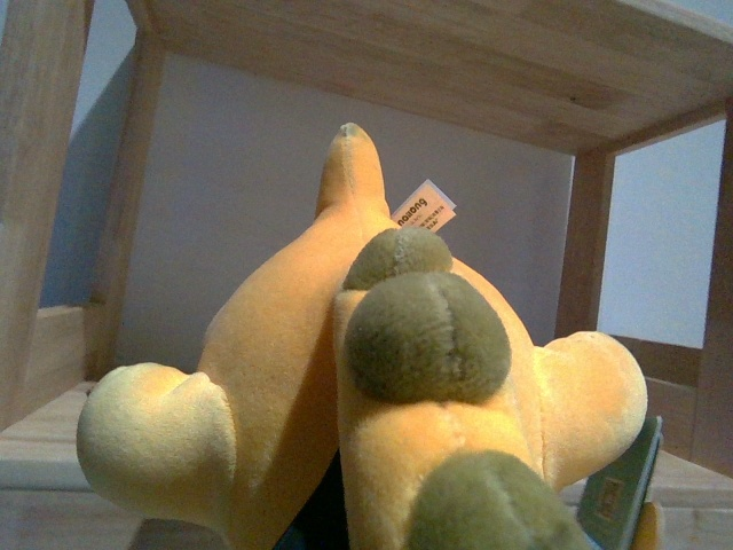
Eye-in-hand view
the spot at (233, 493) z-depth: 11 cm
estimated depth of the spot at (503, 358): 6 cm
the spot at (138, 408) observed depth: 12 cm
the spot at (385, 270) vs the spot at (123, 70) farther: the spot at (123, 70)
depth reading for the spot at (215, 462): 11 cm
